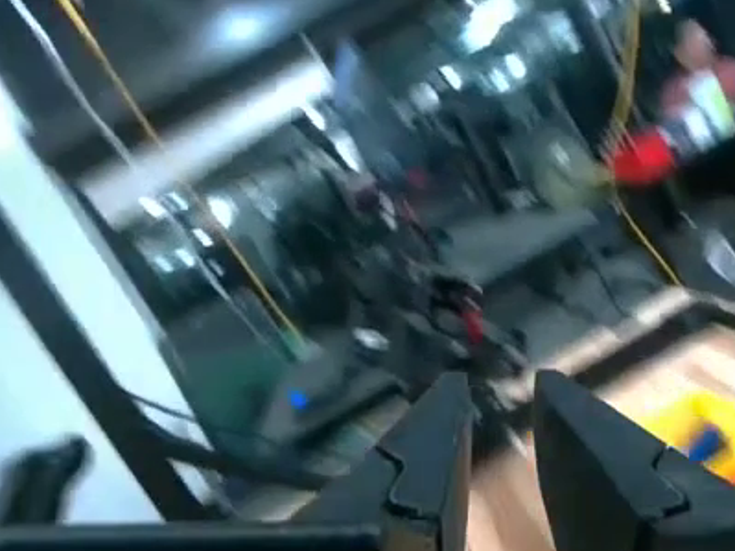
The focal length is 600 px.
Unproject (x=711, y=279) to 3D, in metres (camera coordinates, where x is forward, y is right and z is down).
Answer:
(1.981, 1.236, 0.012)

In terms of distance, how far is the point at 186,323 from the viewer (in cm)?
317.1

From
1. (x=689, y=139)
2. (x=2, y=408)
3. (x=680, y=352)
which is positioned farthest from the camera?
(x=2, y=408)

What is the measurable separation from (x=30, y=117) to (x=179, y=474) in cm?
342.2

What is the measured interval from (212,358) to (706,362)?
8.936 feet

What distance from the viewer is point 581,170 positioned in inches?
130.30

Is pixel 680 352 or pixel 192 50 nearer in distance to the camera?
pixel 680 352

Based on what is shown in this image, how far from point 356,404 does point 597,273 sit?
299.7 centimetres

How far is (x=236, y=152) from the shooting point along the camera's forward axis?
11.792ft

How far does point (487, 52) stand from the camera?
3.484 meters

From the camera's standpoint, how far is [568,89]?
11.303 ft

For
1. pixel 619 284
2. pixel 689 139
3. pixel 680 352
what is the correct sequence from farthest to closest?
1. pixel 619 284
2. pixel 689 139
3. pixel 680 352

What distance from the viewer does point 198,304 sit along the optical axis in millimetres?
3604

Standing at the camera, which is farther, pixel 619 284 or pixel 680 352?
pixel 619 284

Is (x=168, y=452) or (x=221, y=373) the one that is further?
(x=221, y=373)

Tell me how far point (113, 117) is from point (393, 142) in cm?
258.8

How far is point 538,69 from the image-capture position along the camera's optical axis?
11.322 feet

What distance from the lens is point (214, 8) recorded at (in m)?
3.525

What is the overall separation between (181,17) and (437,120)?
154.8cm

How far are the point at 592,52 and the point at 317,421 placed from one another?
3131 mm

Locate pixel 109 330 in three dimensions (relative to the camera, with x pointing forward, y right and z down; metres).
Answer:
(3.236, -1.296, 0.285)

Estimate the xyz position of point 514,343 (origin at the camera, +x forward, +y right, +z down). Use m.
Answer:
(0.608, 0.156, 0.071)

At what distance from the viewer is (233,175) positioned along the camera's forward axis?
3.605 meters
